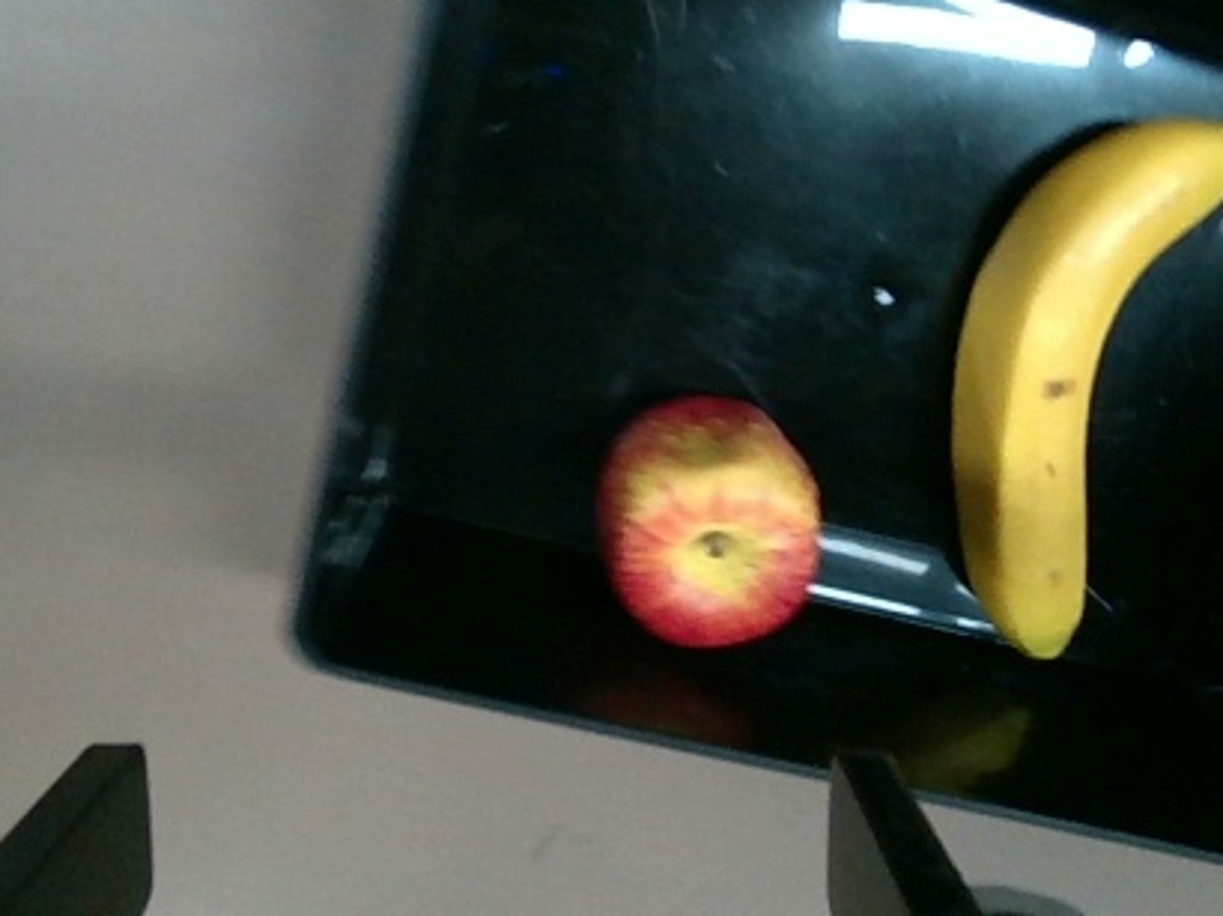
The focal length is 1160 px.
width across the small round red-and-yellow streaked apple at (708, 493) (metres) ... 0.065
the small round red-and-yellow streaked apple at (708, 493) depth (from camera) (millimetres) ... 338
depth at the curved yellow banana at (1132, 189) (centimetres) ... 34.6
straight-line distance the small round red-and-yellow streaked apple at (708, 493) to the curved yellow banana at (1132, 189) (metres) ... 0.158
